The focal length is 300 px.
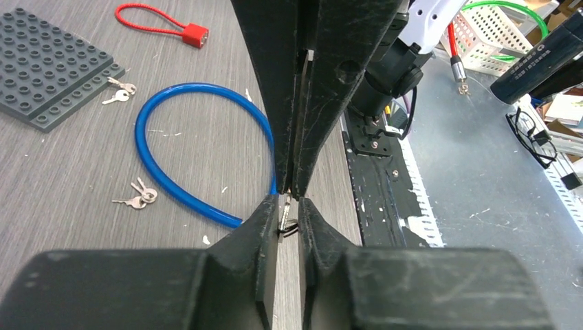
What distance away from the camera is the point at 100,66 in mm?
371

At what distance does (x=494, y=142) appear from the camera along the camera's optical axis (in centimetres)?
60.8

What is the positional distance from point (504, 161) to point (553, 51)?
25.9 centimetres

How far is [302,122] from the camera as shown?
0.123 meters

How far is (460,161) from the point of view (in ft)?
1.746

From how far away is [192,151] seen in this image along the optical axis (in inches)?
14.50

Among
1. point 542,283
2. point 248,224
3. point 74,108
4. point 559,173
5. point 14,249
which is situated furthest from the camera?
point 559,173

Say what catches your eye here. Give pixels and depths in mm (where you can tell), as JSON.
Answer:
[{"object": "red cable lock", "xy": [165, 24]}, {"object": "grey studded plate", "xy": [48, 69], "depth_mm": 344}, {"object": "key", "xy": [284, 216]}]

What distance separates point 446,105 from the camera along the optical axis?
0.624 m

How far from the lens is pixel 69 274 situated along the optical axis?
0.032 meters

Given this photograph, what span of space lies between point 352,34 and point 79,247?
307 millimetres

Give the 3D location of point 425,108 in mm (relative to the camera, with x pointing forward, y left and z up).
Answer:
(591, -267, 113)

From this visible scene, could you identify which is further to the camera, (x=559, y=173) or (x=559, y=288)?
(x=559, y=173)

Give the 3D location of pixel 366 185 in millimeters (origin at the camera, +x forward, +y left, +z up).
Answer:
(432, -108, -28)

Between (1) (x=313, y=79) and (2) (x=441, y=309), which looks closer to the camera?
(2) (x=441, y=309)

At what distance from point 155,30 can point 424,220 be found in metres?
0.499

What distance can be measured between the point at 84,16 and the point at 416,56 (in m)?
0.477

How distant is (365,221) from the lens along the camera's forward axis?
15.61 inches
